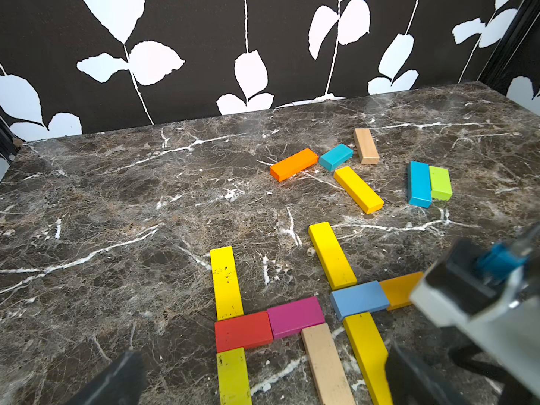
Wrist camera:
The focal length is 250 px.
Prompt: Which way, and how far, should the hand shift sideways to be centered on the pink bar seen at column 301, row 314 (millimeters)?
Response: 45 mm to the right

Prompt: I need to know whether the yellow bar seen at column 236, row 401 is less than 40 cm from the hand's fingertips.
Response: Yes

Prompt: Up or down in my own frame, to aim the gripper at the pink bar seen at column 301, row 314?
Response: Down

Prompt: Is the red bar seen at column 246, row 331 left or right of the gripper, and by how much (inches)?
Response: 0.6 in to the left

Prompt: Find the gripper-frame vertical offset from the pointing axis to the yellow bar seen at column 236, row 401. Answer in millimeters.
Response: 159 mm down

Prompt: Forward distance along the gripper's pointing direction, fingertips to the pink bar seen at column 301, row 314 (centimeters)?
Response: 14.2 cm

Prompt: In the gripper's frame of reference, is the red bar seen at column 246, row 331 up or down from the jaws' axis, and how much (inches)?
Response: 5.4 in down

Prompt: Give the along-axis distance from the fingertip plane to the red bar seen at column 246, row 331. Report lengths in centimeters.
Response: 12.6 cm

